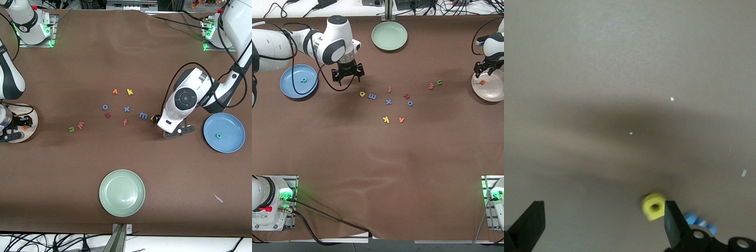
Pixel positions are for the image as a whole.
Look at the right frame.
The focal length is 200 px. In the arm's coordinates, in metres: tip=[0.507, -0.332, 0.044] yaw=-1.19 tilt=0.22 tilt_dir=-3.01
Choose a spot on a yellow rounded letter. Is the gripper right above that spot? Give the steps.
Yellow rounded letter: pixel (654, 205)
Going straight down, the gripper lands at: (610, 173)
Gap right in the picture ~ 0.045 m
Gap up in the picture ~ -0.038 m
Picture right, in the arm's axes = (cos(yaw), sin(yaw)) = (cos(-1.19), sin(-1.19)) = (0.372, -0.928)
Picture up, in the arm's axes = (-sin(yaw), cos(yaw)) = (0.928, 0.372)
Move = gap right * picture right + gap up * picture up = 0.045 * (0.372, -0.928) + (-0.038) * (0.928, 0.372) = (-0.019, -0.056) m
Goal = tip + move = (0.507, -0.332) + (-0.019, -0.056) = (0.488, -0.388) m
Distance to move = sqrt((-0.019)**2 + (-0.056)**2) = 0.059 m
Lined up (within 0.02 m)? 0.059 >= 0.02, so no
